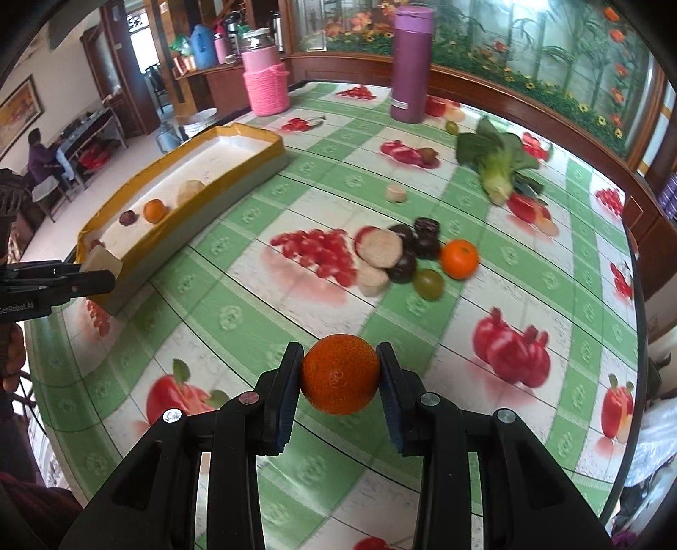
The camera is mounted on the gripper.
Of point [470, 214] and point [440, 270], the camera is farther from point [470, 214].
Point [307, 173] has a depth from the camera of 11.8 in.
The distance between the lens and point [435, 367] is 7.0 in.
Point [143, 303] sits 8.4 in from the camera.
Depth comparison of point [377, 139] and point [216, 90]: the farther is point [216, 90].
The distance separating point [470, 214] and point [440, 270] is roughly 3.7 in.
